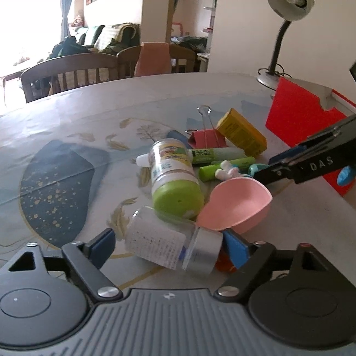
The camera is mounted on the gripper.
> Can you tell how far the surface at x=27, y=91 is from the camera? Reply in plain English.
The surface at x=27, y=91 appears at a camera distance of 65.6 cm.
> What's the depth to the surface at x=93, y=45? Reply in plain English.
The range from the camera to the surface at x=93, y=45 is 194.9 cm.
> In terms of distance from the camera, by what margin does the surface at x=31, y=74 exceed the surface at x=333, y=125? Reply in plain English.
Seen from the camera, the surface at x=31, y=74 lies further off than the surface at x=333, y=125 by about 42.6 cm.
> What's the camera depth reading for the surface at x=259, y=229? Reply in plain English.
Relative to the camera, the surface at x=259, y=229 sits at a depth of 19.7 cm.
